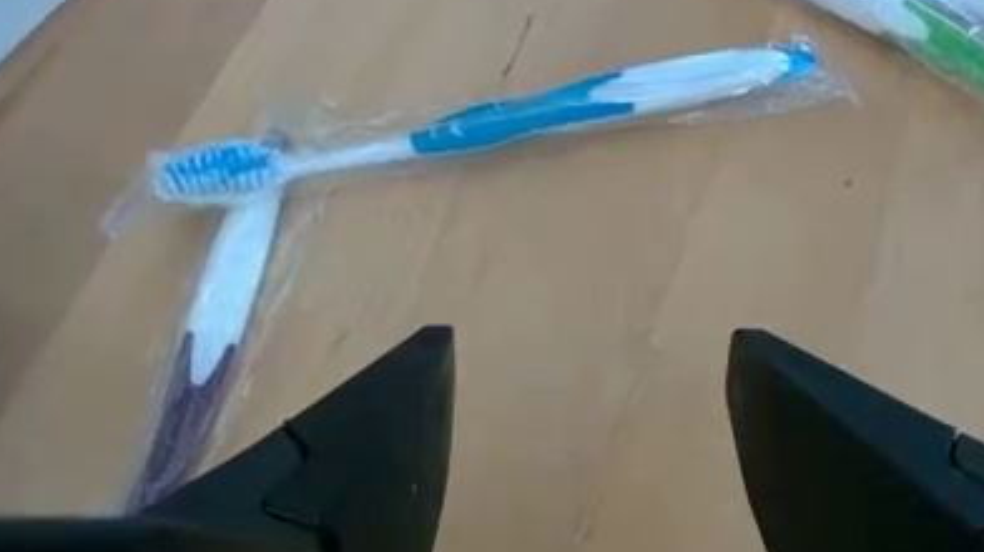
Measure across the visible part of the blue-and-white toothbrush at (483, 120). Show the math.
Real span: about 18.3 cm
Edges: (151, 187), (811, 55)
Apparent span = sqrt((811 - 151)^2 + (187 - 55)^2) = 673 px
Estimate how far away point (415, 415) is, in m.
0.081
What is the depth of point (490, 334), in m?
0.210
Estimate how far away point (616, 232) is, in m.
0.220
